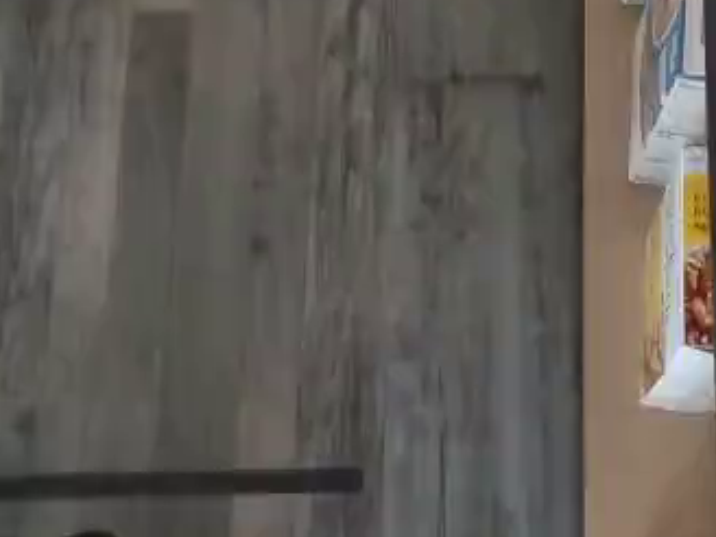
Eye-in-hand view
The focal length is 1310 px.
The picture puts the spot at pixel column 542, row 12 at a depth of 112.0 cm.
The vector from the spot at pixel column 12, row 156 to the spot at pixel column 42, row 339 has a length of 16.4 cm.
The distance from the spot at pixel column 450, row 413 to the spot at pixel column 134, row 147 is 35.4 cm.
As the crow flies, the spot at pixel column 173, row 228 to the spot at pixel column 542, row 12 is 36.5 cm.
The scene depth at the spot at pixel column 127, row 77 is 114.9 cm.
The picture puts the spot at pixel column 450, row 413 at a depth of 104.3 cm.
